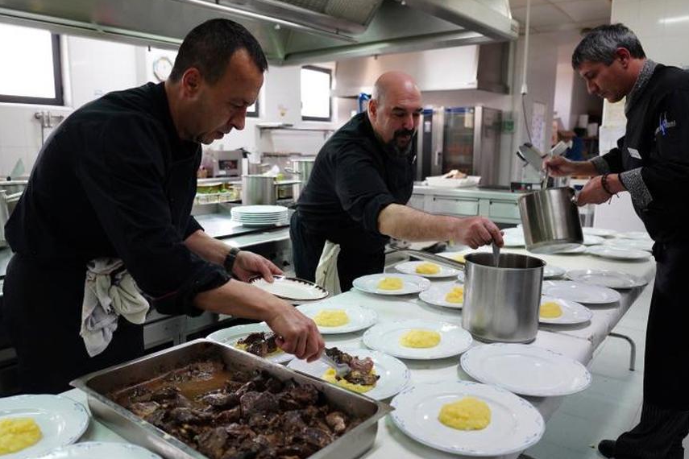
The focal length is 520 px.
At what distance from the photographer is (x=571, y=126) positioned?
11.0 metres

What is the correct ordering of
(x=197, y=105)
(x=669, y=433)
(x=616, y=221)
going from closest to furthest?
(x=197, y=105) → (x=669, y=433) → (x=616, y=221)

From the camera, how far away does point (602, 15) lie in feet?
21.8

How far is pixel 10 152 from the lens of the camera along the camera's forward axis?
14.2 ft

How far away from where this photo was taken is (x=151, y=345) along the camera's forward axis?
2.21 metres

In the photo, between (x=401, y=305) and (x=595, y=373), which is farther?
(x=595, y=373)

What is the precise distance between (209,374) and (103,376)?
243 mm

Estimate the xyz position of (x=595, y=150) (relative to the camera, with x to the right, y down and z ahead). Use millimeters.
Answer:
(5065, -1574, 10683)

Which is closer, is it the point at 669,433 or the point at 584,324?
the point at 584,324

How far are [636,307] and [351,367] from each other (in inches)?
164

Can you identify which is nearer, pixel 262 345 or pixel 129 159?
pixel 129 159

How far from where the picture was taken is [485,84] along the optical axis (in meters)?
6.48

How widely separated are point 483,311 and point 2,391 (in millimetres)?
1653

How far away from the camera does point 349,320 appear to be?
1.60 metres

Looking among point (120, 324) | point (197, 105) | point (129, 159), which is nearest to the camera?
point (129, 159)

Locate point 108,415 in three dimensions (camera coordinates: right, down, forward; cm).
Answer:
(-44, 35, 95)

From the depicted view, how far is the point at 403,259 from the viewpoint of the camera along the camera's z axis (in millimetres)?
3870

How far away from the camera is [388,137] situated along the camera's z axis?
231 cm

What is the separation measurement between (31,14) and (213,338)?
1.67 meters

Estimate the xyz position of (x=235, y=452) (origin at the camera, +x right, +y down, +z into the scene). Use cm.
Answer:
(-18, 36, 82)

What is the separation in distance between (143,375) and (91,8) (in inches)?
73.4

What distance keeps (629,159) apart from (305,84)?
20.9 ft

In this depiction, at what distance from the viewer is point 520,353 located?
1376mm
